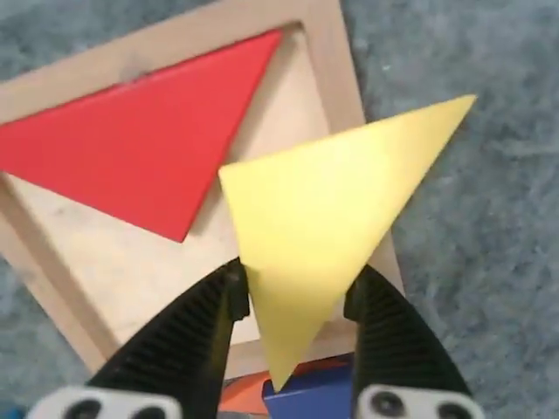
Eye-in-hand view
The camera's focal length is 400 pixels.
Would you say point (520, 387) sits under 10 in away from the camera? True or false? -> True.
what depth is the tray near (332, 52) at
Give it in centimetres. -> It's about 11.3 cm away.
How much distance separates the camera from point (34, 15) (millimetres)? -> Somewhere near 109 mm.
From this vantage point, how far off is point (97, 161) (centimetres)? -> 12.4 cm, roughly.
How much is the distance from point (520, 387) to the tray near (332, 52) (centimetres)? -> Around 17.5 cm, point to point.
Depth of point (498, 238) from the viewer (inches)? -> Maybe 5.8 in.
